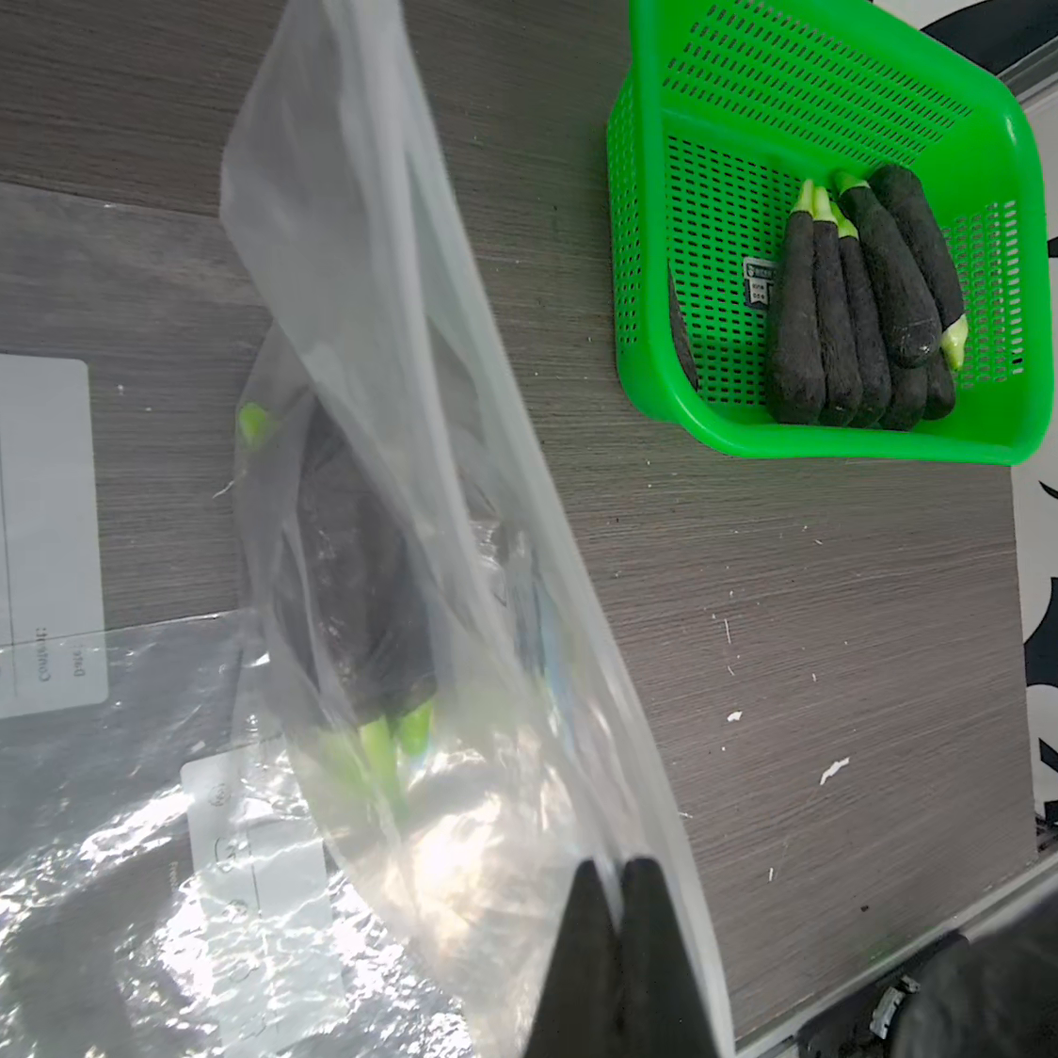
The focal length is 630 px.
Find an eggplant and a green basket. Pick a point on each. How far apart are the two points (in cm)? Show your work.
Eggplant: at (900, 194), depth ≈ 48.1 cm
Green basket: at (780, 91), depth ≈ 41.4 cm
Offset in the image plane ≈ 11.3 cm
Depth offset = 48.1 − 41.4 = 6.7 cm
Total distance = √(offset in the image plane² + depth offset²) = √(11.3² + 6.7²) = 13.1 cm
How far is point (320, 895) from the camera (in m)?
0.311
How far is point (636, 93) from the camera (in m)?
0.298
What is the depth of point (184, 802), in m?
0.285
